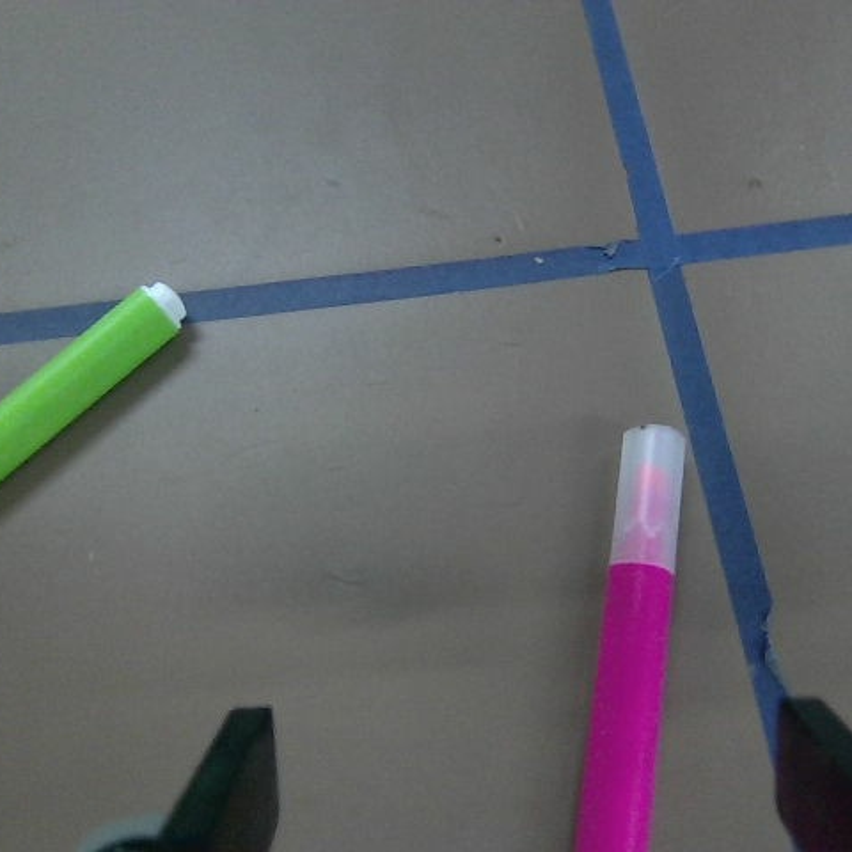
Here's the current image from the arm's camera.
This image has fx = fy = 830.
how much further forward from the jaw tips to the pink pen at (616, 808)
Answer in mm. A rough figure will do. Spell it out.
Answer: twelve millimetres
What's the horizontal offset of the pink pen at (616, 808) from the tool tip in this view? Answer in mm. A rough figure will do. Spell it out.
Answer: right twenty-one millimetres
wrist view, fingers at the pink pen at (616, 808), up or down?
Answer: down
